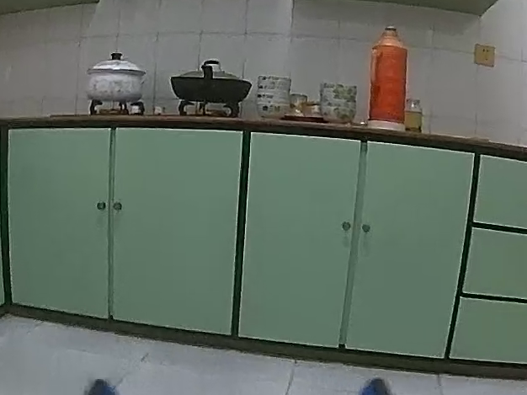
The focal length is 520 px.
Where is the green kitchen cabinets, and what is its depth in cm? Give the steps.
Location: (169, 226)
Edge pixels: (172, 327), (177, 130)
Size in pixels = sqrt((177 - 172)**2 + (327 - 130)**2) = 197 px
Real size ~ 68.9 cm
Depth = focal length * real size / size in pixels = 520 * 68.9 / 197 = 181.9 cm
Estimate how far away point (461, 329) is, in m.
1.62
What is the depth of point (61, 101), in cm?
230.4
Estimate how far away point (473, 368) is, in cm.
164.3
